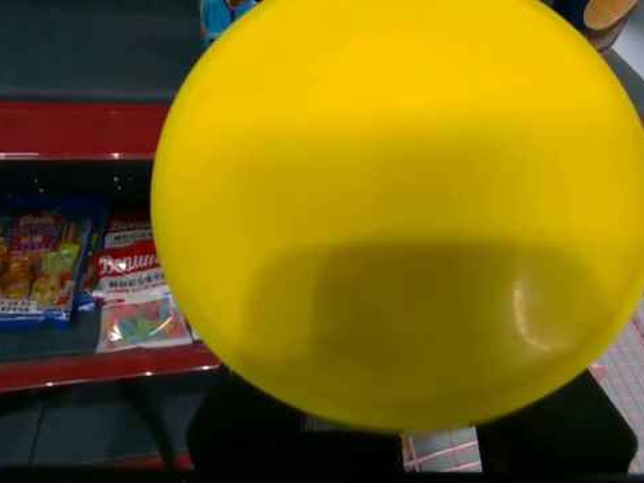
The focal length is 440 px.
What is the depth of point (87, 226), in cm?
71.9
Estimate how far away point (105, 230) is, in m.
0.738
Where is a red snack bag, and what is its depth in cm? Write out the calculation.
Location: (142, 322)
Endpoints: (135, 244), (145, 347)
Apparent size = sqrt((145 - 135)^2 + (347 - 244)^2) = 103 px
Actual size ≈ 16.4 cm
Depth = focal length * actual size / apparent size = 440 * 16.4 / 103 = 70.1 cm
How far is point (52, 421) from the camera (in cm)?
91.1
